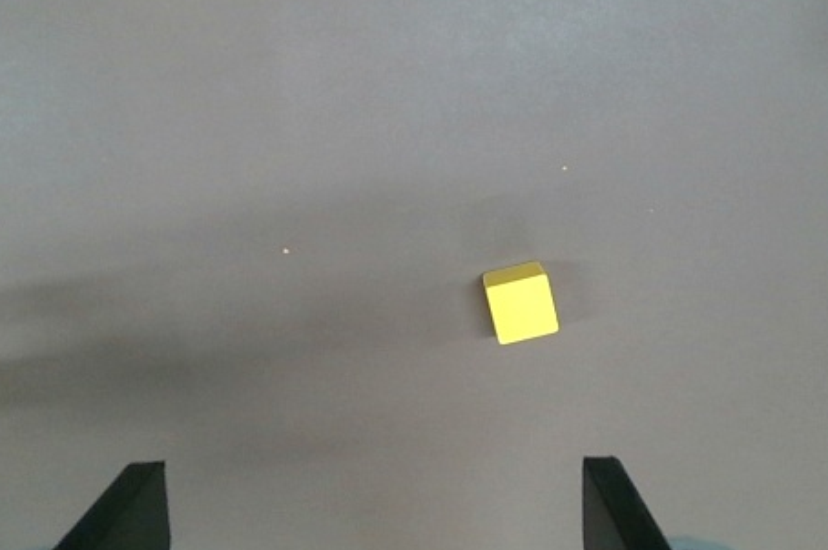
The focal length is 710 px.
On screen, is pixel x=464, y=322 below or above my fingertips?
above
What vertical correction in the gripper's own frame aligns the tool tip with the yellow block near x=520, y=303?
down 55mm
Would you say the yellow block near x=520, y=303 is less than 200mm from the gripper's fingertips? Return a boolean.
false
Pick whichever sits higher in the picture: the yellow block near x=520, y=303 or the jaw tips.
the yellow block near x=520, y=303
